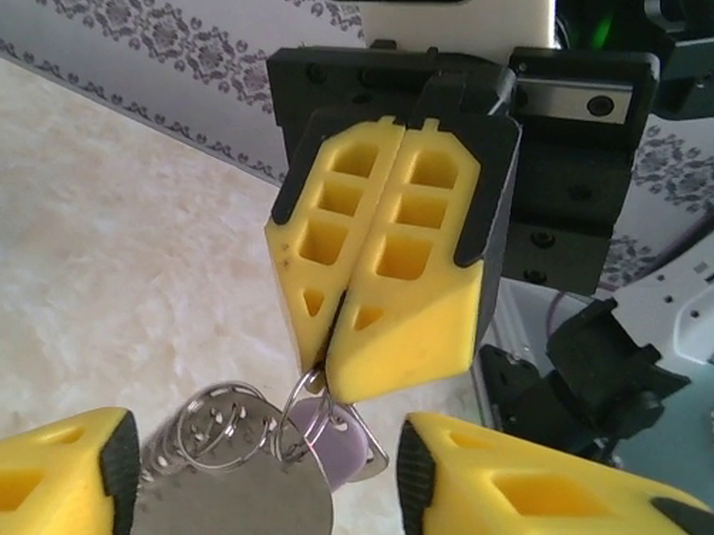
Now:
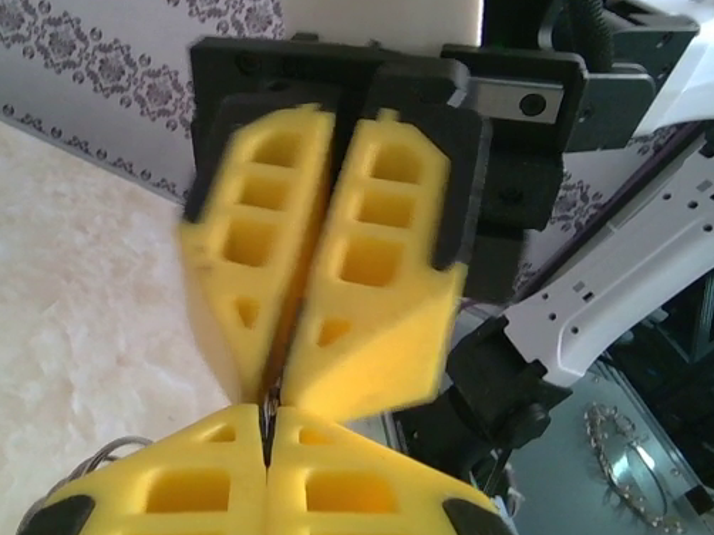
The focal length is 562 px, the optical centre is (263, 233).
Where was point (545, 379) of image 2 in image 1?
[659, 365]
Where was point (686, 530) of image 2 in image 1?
out of view
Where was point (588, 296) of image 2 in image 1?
[711, 278]
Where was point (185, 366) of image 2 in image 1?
[279, 338]
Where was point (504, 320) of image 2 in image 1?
[612, 303]
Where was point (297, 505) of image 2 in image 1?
on the gripper
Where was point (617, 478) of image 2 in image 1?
out of view
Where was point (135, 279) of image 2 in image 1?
[233, 255]
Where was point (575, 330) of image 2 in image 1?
[695, 314]
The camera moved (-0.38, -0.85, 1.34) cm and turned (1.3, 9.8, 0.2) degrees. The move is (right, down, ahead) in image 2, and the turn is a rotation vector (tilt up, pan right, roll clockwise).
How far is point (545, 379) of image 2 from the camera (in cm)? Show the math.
Match in image 1: (659, 365)
Lens distortion: small
Corrected for the turn = (659, 365) rotated by (-1.3, -9.8, -0.2) degrees = (531, 364)
Parallax in y = 364 - 379 = -15 px
Pixels from centre = 364 - 233 = 131 px
Depth = (focal length * move down - pixels from centre * move ahead) / parallax = (562 * (-0.85) - 131 * 1.34) / (-15) = (-477.7 - 175.54) / (-15) = -653.24 / (-15) = 43.5 cm
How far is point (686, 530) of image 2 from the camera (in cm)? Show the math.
Match in image 1: out of view, so can't triangulate
Depth ≈ 65.8 cm
